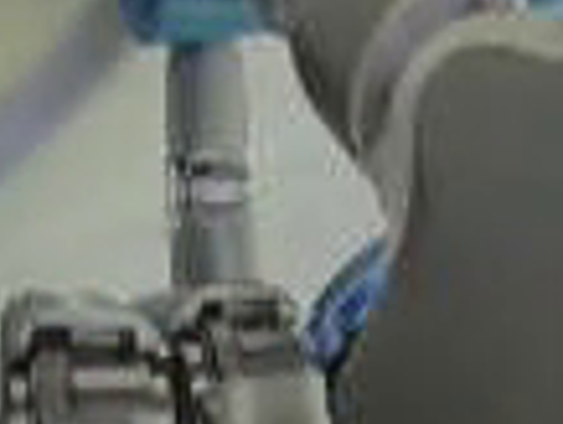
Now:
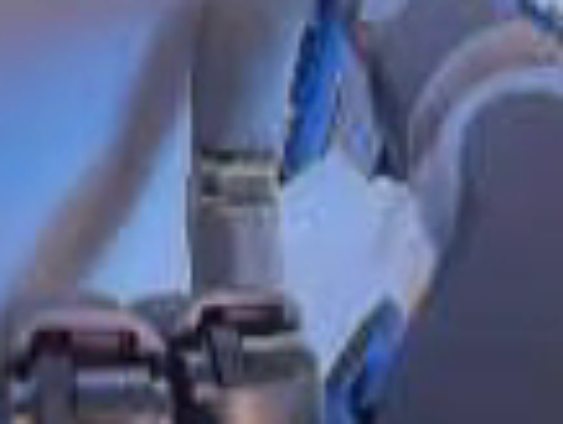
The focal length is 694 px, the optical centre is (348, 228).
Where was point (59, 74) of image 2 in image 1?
out of view
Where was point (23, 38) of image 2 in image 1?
out of view
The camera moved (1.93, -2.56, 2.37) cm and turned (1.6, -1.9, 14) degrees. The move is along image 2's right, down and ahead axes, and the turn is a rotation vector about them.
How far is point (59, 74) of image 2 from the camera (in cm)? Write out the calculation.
Match in image 1: out of view, so can't triangulate
Depth ≈ 10.4 cm
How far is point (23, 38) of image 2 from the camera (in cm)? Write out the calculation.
Match in image 1: out of view, so can't triangulate
Depth ≈ 9.4 cm
